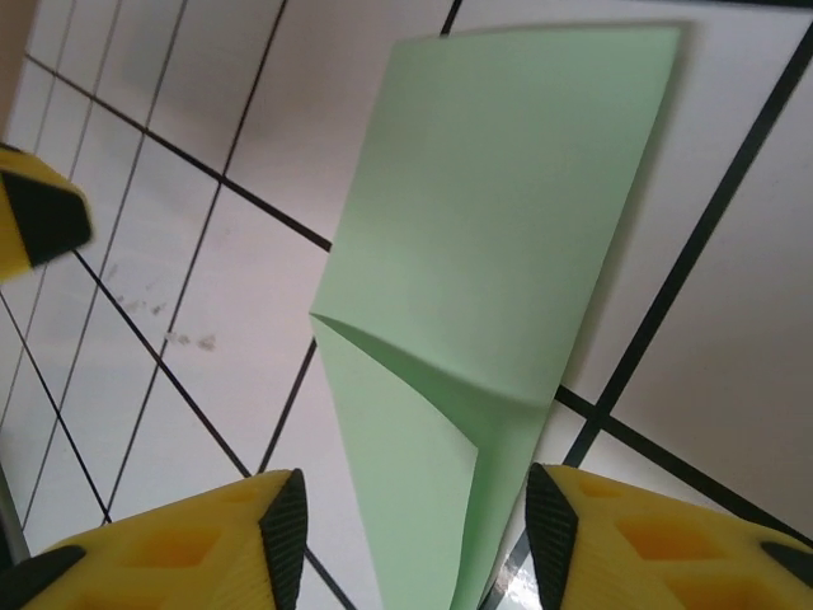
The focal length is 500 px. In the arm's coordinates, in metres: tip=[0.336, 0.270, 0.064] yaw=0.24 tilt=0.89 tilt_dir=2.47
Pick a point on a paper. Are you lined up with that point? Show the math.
Paper: pixel (503, 149)
Where the gripper would land if lowered vertically: (531, 468)
Error right in the picture ≈ -0.001 m
Error up in the picture ≈ 0.090 m
Picture right, in the arm's axes = (cos(yaw), sin(yaw)) = (cos(0.24), sin(0.24)) = (0.971, 0.238)
Picture up, in the arm's axes = (-sin(yaw), cos(yaw)) = (-0.238, 0.971)
Move = error right × picture right + error up × picture up = -0.001 × (0.971, 0.238) + 0.090 × (-0.238, 0.971) = (-0.022, 0.087) m
Target = tip + move = (0.336, 0.270) + (-0.022, 0.087) = (0.314, 0.357) m
Length of the move = √((-0.022)² + 0.087²) = 0.090 m
Lined up (within 0.02 m)? 0.090 ≥ 0.02, so no
